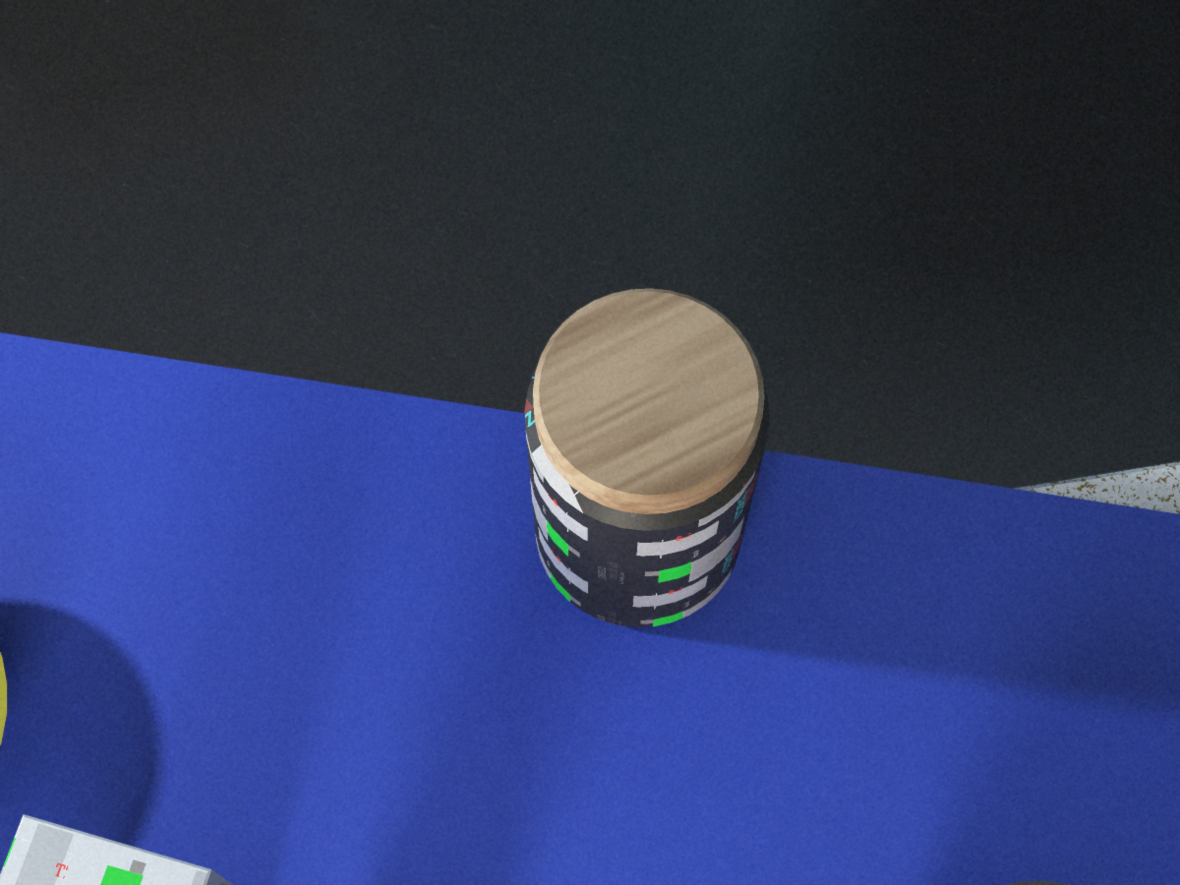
how far away is the jar @ (644, 454) from the camera in this shot
a) 0.98 m b) 0.59 m
b)
What's the camera's distance to the surface at (1152, 607)?
a) 0.38 m b) 1.38 m c) 0.20 m d) 0.72 m
d)
How far away does the surface at (143, 772) sit from the point where this was shot?
a) 1.53 m b) 0.70 m
b)
So how far away from us is the surface at (558, 533) in this picture?
a) 0.65 m b) 0.35 m c) 1.19 m
a)
In terms of depth, which comes first from the camera: the surface at (96, 825) or the surface at (664, 274)?
a) the surface at (96, 825) b) the surface at (664, 274)
a)
